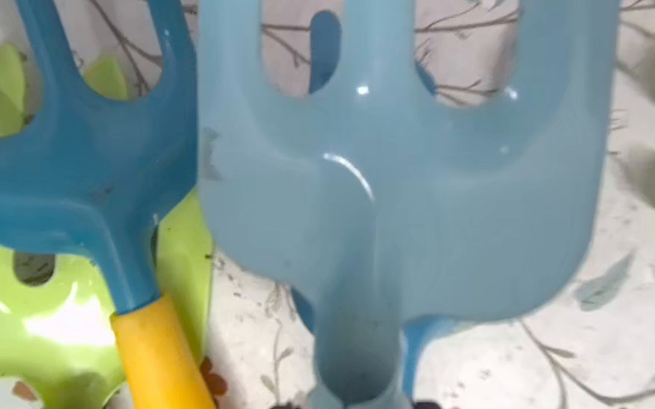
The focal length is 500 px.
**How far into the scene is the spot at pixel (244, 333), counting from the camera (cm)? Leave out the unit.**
16.1

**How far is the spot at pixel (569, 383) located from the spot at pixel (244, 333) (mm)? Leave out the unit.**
103

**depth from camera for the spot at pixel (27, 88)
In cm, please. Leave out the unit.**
14.7

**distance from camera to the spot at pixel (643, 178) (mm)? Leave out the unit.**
152

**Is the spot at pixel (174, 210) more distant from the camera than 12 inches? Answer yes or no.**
No.

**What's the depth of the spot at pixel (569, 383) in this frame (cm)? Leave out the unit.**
16.1

